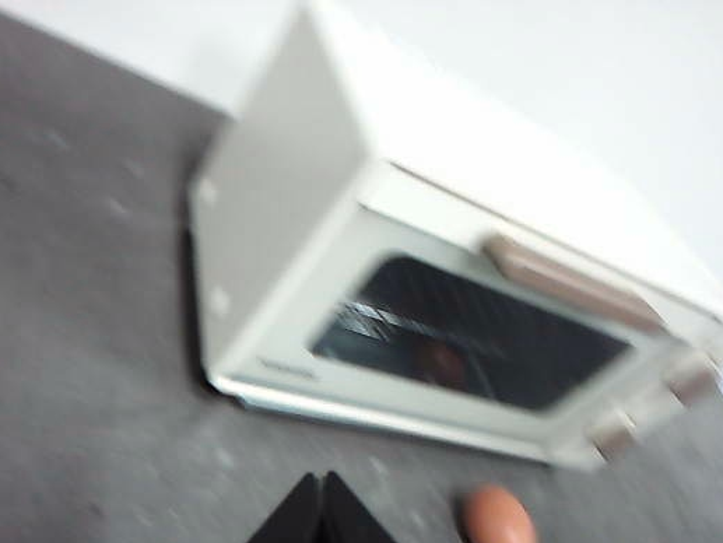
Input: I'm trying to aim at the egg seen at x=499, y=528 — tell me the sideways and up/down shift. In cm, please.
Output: Move 12.0 centimetres to the right and 20.4 centimetres down.
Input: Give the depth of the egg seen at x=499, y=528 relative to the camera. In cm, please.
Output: Roughly 43.6 centimetres from the viewpoint.
